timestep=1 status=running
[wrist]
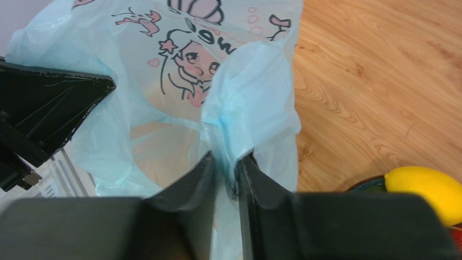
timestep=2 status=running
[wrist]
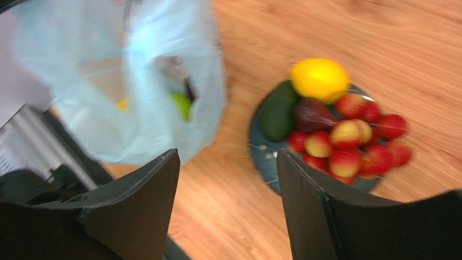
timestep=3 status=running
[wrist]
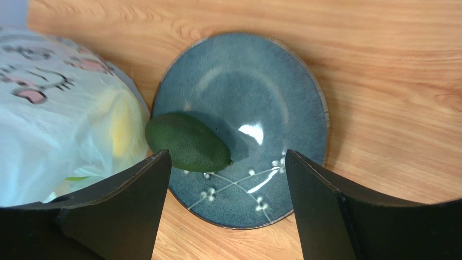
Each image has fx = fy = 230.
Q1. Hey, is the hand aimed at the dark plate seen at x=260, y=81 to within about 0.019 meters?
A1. no

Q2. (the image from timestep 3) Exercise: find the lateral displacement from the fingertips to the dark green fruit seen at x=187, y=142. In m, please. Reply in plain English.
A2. Looks like 0.040 meters to the left.

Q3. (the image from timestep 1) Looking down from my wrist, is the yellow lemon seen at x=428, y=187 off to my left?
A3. no

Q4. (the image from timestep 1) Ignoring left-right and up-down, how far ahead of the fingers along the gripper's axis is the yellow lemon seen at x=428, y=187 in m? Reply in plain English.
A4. Close to 0.037 meters.

